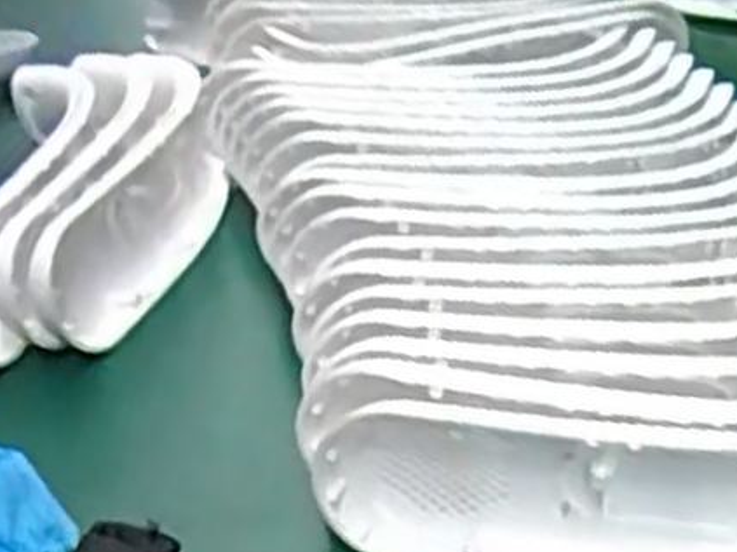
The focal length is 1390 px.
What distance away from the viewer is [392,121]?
0.56 meters

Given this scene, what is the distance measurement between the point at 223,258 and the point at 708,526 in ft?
0.84

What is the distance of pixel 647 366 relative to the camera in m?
0.40

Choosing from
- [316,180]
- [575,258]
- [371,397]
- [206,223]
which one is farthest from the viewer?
[206,223]

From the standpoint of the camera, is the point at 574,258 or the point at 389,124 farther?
the point at 389,124

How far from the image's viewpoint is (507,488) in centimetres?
40.6

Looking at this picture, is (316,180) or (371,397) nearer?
(371,397)

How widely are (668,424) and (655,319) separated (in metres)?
0.05

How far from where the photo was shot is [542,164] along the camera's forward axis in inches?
20.89

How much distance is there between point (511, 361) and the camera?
0.41 m

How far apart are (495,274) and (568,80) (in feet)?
0.55

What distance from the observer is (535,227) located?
482 mm

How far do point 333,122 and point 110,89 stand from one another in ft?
0.42

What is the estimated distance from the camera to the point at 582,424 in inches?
14.97

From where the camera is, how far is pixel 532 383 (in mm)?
395

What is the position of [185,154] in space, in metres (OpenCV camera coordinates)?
(-0.081, -0.054, 0.627)

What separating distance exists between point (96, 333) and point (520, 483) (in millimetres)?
211

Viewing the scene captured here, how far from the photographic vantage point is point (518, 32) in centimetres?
64.8

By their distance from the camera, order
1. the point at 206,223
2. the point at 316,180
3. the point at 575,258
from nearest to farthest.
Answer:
the point at 575,258, the point at 316,180, the point at 206,223

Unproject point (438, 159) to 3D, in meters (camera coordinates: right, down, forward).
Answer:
(0.027, -0.045, 0.529)

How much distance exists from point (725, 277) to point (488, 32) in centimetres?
23.9

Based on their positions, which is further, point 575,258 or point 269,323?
point 269,323

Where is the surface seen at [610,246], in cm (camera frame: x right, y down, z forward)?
(8.3, -1.0, 47.4)
